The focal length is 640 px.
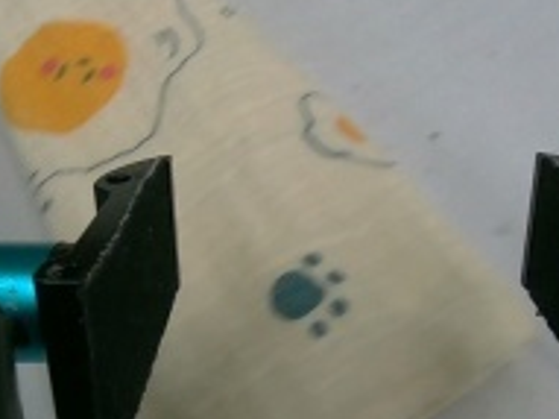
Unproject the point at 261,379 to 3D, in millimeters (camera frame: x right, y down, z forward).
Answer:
(-3, 25, 96)

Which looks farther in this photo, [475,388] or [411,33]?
[411,33]

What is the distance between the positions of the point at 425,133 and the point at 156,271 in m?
0.10

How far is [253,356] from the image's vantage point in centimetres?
9.8

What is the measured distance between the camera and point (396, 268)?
10.3cm

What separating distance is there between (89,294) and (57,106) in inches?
4.45

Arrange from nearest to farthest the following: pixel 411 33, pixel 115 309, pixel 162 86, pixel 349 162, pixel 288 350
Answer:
pixel 115 309 < pixel 288 350 < pixel 349 162 < pixel 162 86 < pixel 411 33

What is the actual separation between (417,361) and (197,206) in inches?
1.99

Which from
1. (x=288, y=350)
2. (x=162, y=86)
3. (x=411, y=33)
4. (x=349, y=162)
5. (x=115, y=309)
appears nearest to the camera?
(x=115, y=309)

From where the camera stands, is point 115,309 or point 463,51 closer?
point 115,309

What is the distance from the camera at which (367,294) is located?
10.0 centimetres

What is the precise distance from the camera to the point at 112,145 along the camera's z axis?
0.505 ft

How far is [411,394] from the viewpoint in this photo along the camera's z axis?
115mm

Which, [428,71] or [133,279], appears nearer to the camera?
[133,279]

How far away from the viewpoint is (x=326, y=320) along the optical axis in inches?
3.86

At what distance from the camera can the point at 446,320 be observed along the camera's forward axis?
0.10 meters

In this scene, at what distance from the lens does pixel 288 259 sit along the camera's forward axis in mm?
105

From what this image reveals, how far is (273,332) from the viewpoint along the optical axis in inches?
3.87

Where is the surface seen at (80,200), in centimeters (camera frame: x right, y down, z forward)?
(-4.1, -0.2, 13.0)

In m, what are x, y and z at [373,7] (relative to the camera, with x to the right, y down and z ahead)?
(0.029, -0.063, 0.194)

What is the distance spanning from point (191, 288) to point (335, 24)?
0.11 m

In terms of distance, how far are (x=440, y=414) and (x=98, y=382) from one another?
0.266 ft

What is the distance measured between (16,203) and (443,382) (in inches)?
4.57
